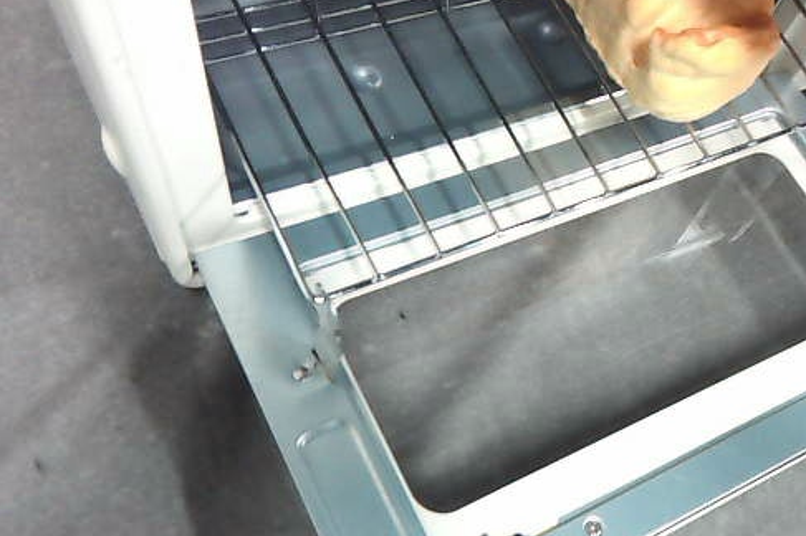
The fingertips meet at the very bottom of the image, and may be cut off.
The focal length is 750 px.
left-right and up-down from the tool axis to the bread ... 60 mm right; 90 mm up.
fingertip advance needed to reach the bread ... 172 mm.
